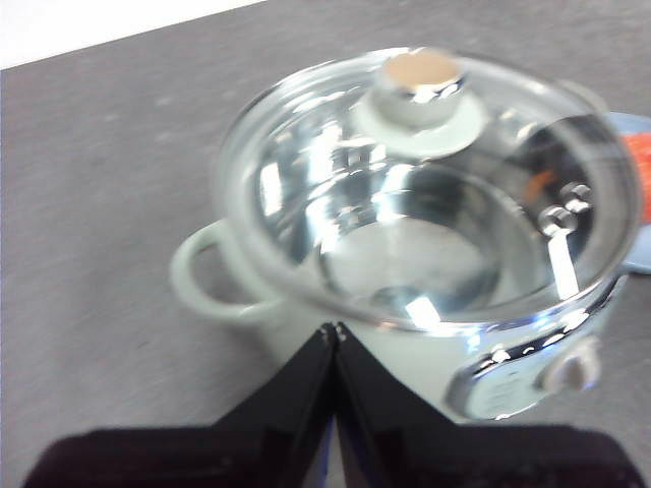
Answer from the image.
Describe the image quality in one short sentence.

The image is somewhat soft and grainy, with bright reflections on the shiny surfaces.

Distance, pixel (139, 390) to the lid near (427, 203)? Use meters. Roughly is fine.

0.26 metres.

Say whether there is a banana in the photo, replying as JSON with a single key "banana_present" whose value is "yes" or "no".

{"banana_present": "no"}

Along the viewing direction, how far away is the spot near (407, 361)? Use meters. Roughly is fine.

0.22 metres.

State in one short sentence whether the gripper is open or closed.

The gripper appears to be closed, with its tips together.

